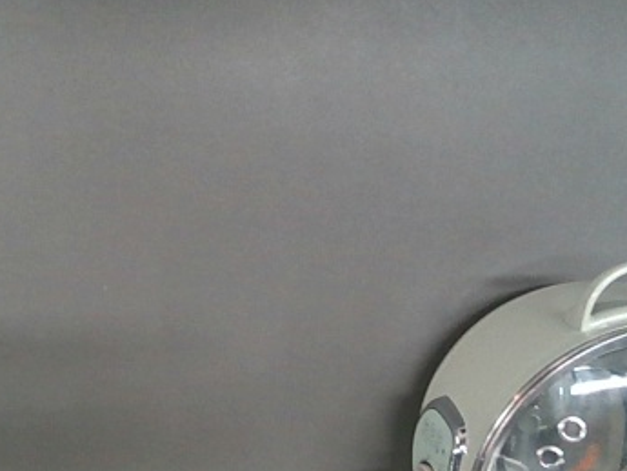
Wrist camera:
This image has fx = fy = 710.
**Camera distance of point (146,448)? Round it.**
The depth is 22 in.

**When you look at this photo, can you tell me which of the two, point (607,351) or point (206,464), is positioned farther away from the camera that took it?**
point (206,464)

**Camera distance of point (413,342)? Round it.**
22 in or so.

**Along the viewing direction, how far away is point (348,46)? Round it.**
Looks like 21 in.

